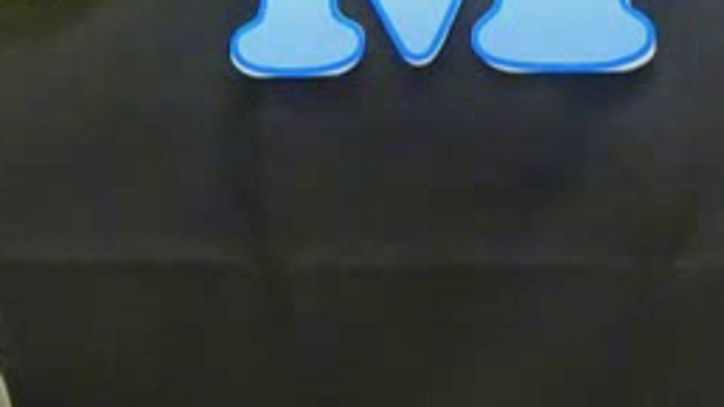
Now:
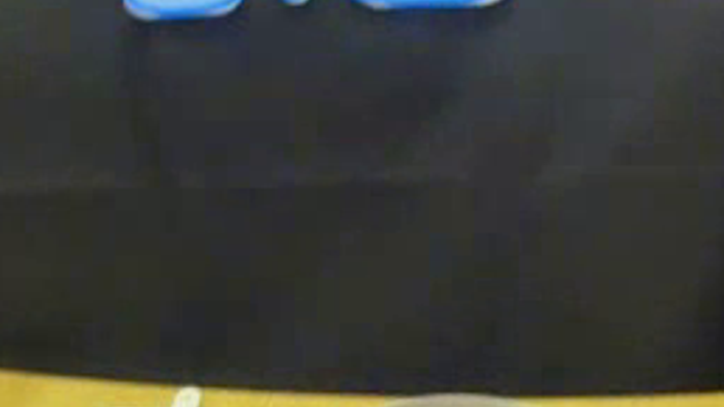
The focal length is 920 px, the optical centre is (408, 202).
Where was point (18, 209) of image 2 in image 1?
[109, 276]
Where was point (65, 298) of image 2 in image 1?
[159, 376]
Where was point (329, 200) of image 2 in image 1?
[449, 280]
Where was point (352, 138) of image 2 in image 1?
[476, 213]
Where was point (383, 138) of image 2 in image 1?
[510, 214]
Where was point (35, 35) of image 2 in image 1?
[137, 90]
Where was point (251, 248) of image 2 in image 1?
[360, 329]
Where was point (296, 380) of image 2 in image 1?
out of view
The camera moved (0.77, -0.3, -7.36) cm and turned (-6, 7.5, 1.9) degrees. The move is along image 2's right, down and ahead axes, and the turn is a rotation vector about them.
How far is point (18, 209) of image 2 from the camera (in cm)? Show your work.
Same point in image 1: (109, 276)
Lens distortion: too large to triangulate
Depth by eye ~ 83.4 cm
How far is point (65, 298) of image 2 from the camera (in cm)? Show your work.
Same point in image 1: (159, 376)
Lens distortion: too large to triangulate
Depth by eye ~ 85.6 cm
